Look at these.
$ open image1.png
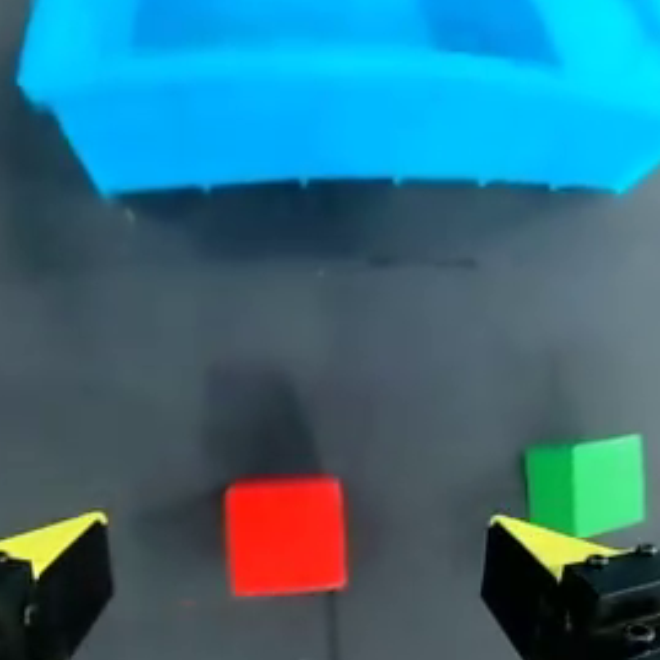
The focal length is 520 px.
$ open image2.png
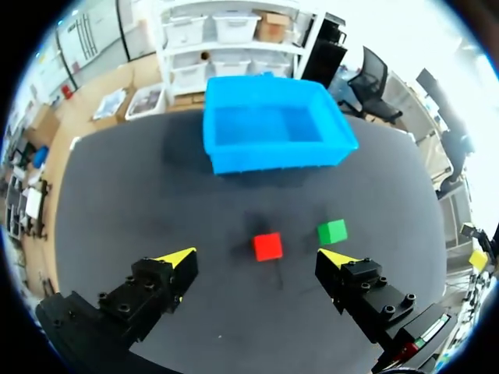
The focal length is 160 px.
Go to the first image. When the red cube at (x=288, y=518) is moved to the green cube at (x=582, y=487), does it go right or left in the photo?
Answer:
right
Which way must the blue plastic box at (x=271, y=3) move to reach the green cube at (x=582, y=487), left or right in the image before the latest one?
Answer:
right
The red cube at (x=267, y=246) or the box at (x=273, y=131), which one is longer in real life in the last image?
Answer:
box
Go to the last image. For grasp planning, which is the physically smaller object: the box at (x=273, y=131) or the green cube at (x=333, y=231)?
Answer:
green cube
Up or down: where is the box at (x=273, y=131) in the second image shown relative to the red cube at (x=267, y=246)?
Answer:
up
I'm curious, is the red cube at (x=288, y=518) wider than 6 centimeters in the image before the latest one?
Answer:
Nope.
